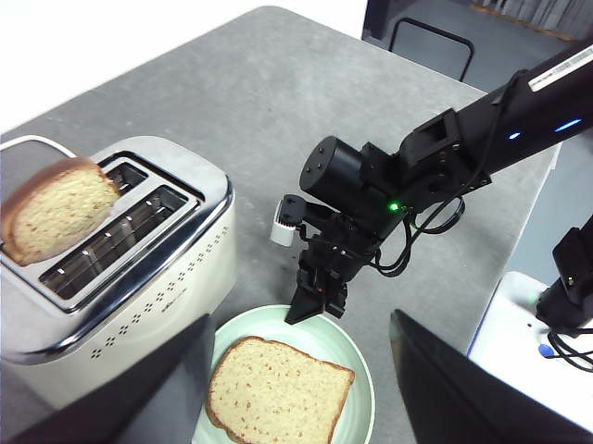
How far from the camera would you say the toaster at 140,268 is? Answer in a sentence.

I'd say 36 cm.

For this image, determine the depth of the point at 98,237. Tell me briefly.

39 cm from the camera.

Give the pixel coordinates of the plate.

357,361

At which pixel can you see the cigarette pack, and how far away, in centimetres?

I can't find the cigarette pack in this picture.

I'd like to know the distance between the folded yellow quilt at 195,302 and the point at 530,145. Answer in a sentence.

The camera can't see the folded yellow quilt from here.

